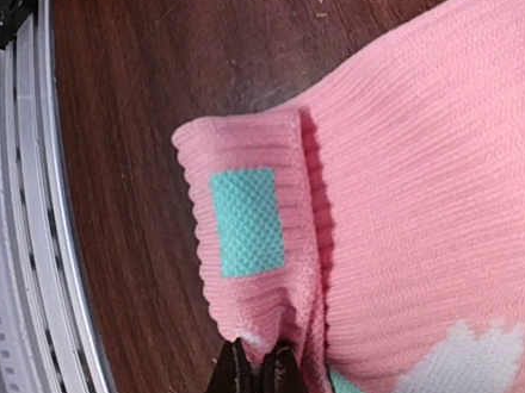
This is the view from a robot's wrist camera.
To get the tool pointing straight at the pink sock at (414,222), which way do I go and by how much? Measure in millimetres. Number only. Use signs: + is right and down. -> (33, -39)
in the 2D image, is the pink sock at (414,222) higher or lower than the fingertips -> higher
